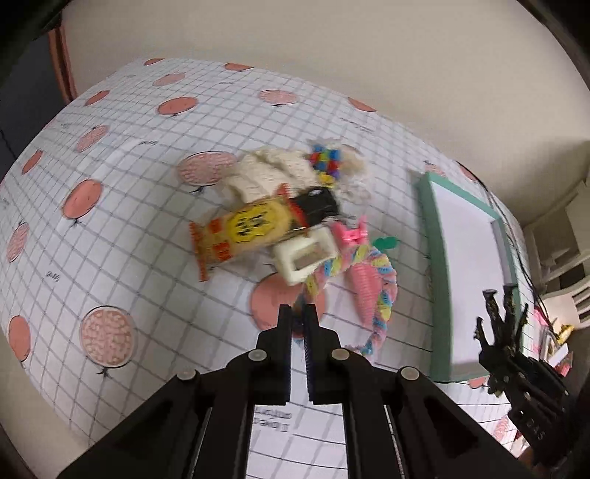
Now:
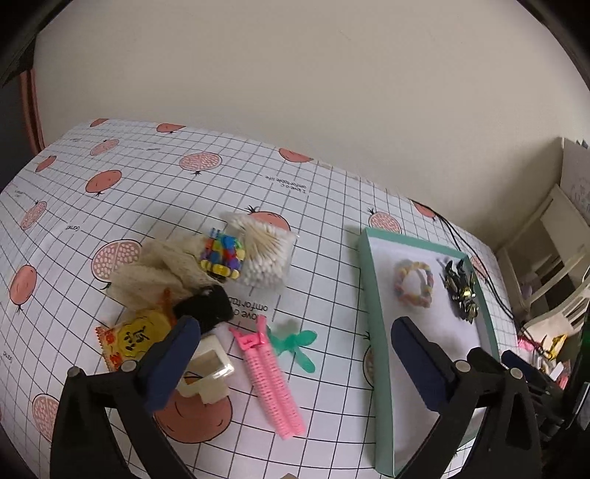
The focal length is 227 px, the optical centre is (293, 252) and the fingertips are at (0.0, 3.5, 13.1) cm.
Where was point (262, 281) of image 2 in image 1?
[354, 194]
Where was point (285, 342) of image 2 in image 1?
[374, 243]
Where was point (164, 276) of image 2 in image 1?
[279, 173]
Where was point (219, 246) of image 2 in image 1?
[326, 157]
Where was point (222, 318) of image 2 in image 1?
[329, 213]
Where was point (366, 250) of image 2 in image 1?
[427, 188]
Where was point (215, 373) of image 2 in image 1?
[320, 260]
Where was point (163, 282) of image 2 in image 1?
[279, 178]
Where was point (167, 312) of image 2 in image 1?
[285, 202]
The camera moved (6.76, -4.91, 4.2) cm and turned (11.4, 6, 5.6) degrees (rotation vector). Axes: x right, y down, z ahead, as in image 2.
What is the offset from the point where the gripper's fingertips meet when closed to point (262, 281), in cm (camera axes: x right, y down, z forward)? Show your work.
Same point in image 1: (354, 194)
Lens distortion: small
Corrected for the turn = (354, 194) rotated by (-11.4, -6, -5.6) degrees = (324, 237)
Parallax in x = 324 - 262 = 62 px
Pixels from centre = 324 - 293 = 31 px
Depth = (focal length × move right - pixels from centre × move ahead) / parallax = (227 × 6.76 - 31 × 4.2) / 62 = (1534.52 - 130.2) / 62 = 1404.32 / 62 = 22.7 cm
Right of the camera = (x - centre x) × depth / focal length = (262 - 293) × 22.7 / 227 = -3.1 cm
Down from the camera = (y - centre y) × depth / focal length = (281 - 252) × 22.7 / 227 = 2.9 cm
Offset = (right, down, depth) - fingertips = (-3.1, 2.9, 22.7) - (0.0, 3.5, 13.1) = (-3.1, -0.6, 9.6) cm
Would the fingertips close on that exact spot? no
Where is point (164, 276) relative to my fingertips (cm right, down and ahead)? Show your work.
Same point in image 1: (279, 173)
Lens distortion: too large to triangulate
Depth by eye ≈ 16.6 cm
Right of the camera ≈ -10.7 cm
Down from the camera ≈ 2.0 cm
Offset = (right, down, depth) - fingertips = (-10.7, 2.0, 16.6) - (0.0, 3.5, 13.1) = (-10.7, -1.5, 3.5) cm
Would the fingertips close on that exact spot? no
